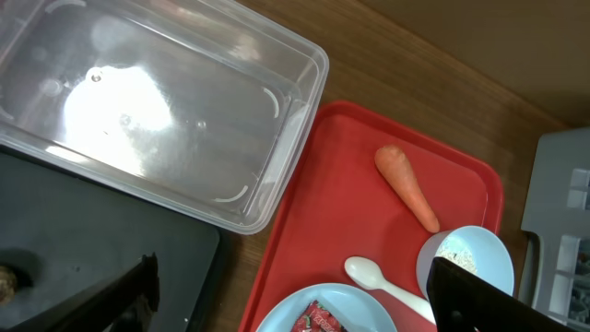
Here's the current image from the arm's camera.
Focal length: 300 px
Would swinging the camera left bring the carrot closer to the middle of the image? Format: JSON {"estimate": "no"}
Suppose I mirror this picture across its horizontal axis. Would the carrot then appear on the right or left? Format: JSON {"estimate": "right"}
